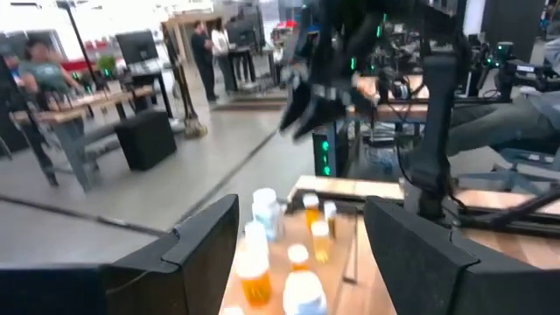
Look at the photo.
farthest of point (28, 24) and point (336, 52)	point (28, 24)
how much farther point (94, 122) is than point (80, 103)	1.9 feet
point (87, 206) distance from lens	9.2 feet
point (54, 173) observed depth	11.3 feet
